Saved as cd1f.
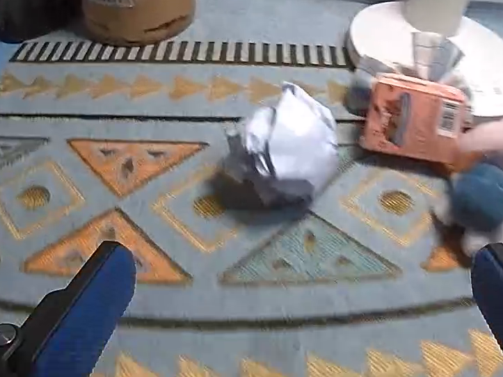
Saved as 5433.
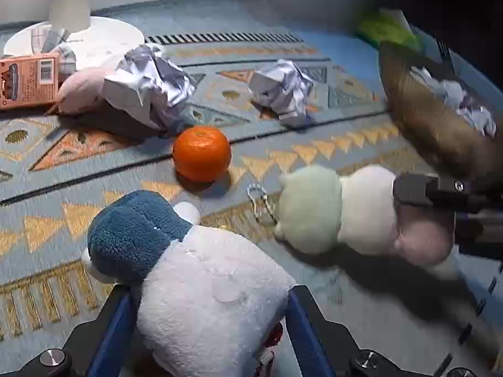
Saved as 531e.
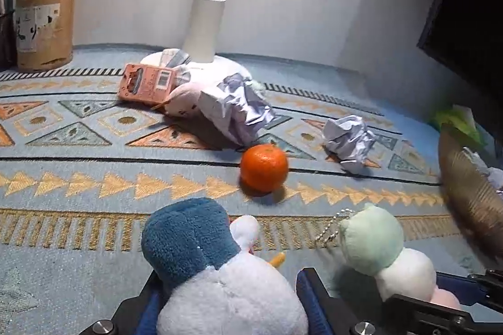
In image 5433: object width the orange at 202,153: 3.9 centimetres
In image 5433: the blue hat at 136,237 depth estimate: 11.6 centimetres
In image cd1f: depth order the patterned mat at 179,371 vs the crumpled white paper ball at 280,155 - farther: the crumpled white paper ball
